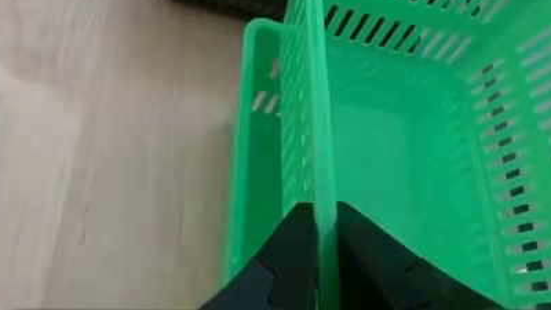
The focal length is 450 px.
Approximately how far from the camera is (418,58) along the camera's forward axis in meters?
0.203

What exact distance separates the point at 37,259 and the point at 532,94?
7.88 inches

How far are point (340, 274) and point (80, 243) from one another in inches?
4.74

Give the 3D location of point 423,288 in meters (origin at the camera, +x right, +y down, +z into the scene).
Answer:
(0.021, 0.019, 0.065)

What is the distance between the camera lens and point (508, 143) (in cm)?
18.4

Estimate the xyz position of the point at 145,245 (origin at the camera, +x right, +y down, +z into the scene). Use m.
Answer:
(-0.052, 0.036, 0.179)

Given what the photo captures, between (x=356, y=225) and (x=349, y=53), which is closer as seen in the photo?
(x=356, y=225)

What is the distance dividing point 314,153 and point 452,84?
0.132 m

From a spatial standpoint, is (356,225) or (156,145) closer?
(356,225)

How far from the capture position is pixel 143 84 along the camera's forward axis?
207 mm

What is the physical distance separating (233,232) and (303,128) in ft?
0.191

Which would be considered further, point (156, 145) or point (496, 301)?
point (156, 145)

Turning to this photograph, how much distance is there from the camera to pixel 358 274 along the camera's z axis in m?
0.076

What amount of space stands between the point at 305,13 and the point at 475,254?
121 millimetres

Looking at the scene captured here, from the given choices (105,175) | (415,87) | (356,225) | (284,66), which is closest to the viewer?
(356,225)

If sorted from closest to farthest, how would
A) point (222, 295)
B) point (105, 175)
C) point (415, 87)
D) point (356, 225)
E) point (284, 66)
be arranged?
point (222, 295)
point (356, 225)
point (284, 66)
point (105, 175)
point (415, 87)

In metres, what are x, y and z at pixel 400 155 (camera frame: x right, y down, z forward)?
(0.053, 0.000, 0.191)

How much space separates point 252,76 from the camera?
17.7 cm

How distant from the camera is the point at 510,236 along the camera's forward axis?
177mm

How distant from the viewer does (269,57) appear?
0.178 metres

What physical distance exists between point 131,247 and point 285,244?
0.375 ft

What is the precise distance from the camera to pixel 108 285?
168 millimetres

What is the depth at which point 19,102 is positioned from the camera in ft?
0.600
